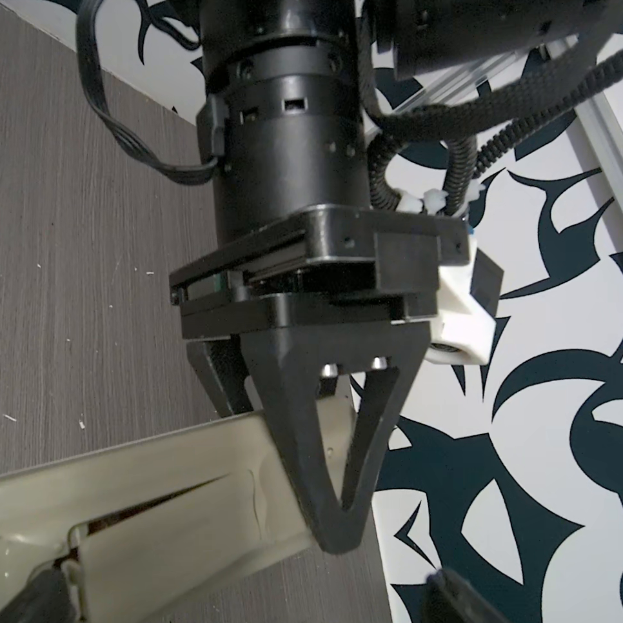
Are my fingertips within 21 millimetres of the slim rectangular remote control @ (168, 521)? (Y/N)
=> N
